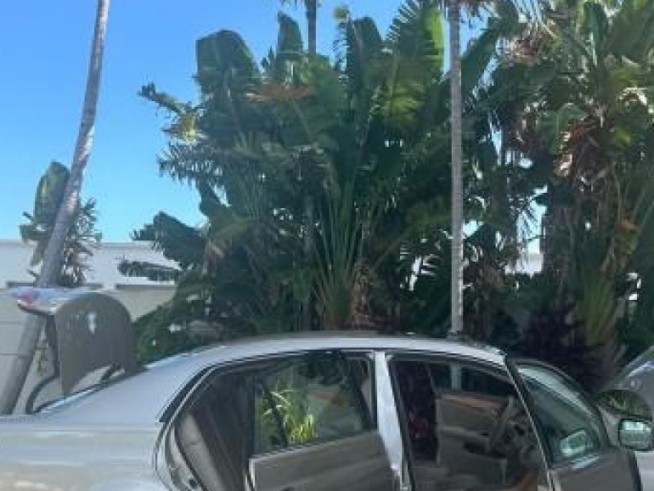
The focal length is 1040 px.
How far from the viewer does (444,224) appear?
10750 mm

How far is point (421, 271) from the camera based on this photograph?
38.4ft

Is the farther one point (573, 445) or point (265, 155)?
point (265, 155)

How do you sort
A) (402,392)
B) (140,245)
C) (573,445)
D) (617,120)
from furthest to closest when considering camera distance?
(140,245), (617,120), (402,392), (573,445)

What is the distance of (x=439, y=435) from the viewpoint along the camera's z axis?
6465 mm

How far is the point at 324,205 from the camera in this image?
36.7ft

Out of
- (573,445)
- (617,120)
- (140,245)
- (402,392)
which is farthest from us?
(140,245)

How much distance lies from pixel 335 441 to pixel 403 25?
7.24 metres

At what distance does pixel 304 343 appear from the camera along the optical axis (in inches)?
207

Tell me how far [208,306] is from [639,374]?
680cm

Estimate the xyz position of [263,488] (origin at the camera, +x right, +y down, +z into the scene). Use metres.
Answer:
(-0.25, 0.99, 4.32)

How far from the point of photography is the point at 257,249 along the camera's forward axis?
1140 centimetres

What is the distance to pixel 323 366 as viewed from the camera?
5.43 meters

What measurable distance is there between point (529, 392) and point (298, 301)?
6207 mm

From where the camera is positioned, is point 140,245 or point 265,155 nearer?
point 265,155

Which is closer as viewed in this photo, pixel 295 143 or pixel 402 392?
pixel 402 392

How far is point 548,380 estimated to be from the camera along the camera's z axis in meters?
5.40

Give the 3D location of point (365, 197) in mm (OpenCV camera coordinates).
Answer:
(410, -506, 10966)

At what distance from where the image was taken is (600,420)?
5.05 m

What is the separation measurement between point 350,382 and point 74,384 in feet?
6.49

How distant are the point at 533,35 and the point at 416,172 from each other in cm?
206

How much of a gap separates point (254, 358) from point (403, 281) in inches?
254

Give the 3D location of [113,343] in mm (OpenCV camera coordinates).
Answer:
(-1311, 605, 6615)
